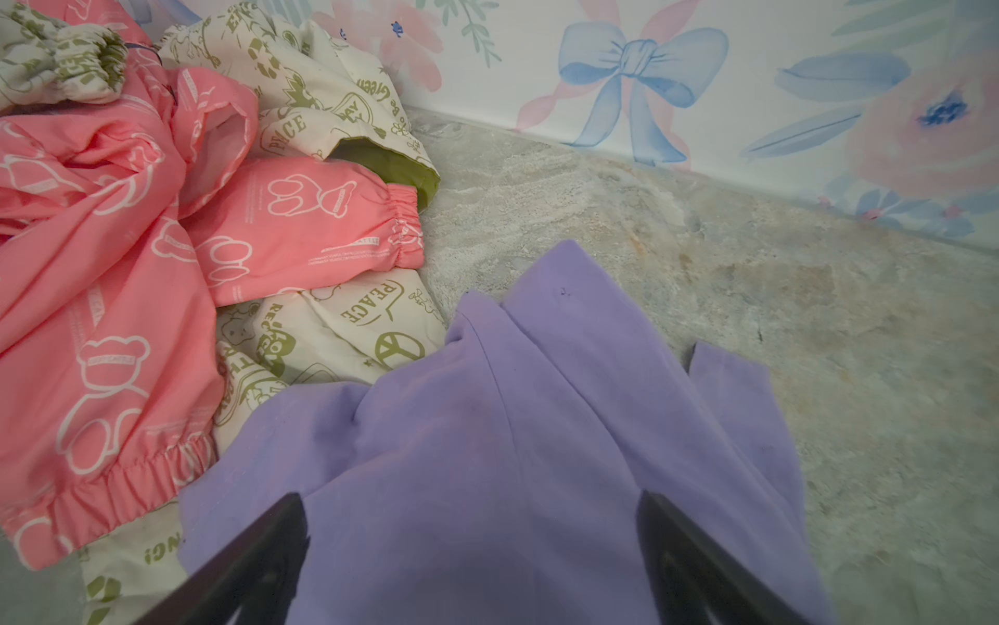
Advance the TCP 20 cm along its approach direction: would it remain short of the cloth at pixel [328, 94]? yep
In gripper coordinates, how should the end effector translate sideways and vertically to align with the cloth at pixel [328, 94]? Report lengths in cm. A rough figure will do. left by 12 cm; up by 11 cm
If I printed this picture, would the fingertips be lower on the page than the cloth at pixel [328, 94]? yep
